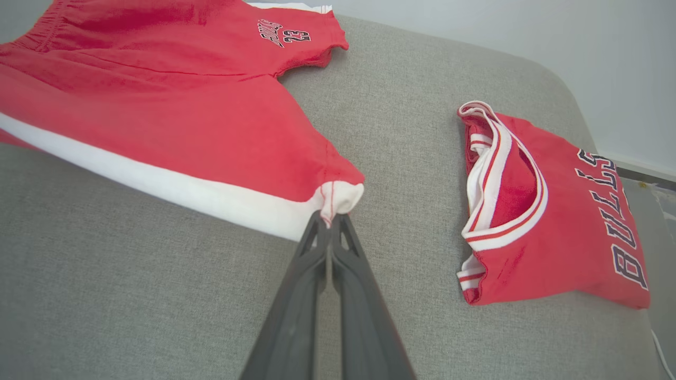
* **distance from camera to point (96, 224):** 200 millimetres.
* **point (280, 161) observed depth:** 213 millimetres.
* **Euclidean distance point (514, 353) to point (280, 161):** 249 millimetres.
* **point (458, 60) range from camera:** 343 millimetres.
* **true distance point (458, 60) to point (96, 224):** 439 millimetres.
